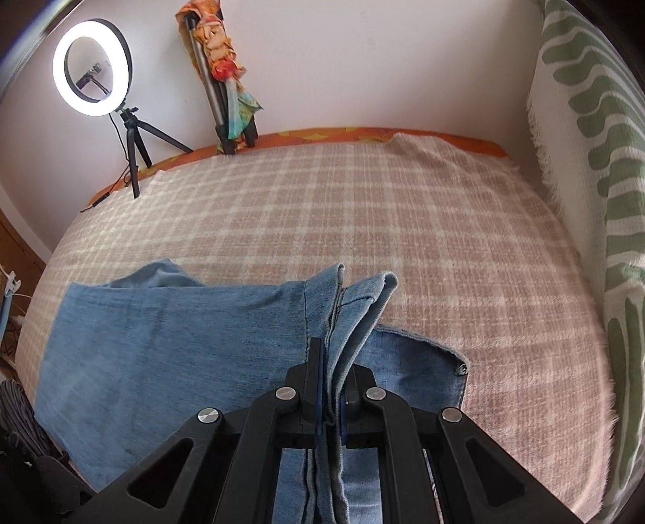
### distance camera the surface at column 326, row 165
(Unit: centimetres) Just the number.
32.4

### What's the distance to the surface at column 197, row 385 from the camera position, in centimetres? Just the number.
15.3

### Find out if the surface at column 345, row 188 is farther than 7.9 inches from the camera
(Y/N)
Y

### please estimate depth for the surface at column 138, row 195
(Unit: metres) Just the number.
0.379

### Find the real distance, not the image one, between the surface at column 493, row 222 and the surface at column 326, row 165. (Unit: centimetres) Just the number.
23.3

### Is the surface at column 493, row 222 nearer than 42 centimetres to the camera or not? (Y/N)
Y

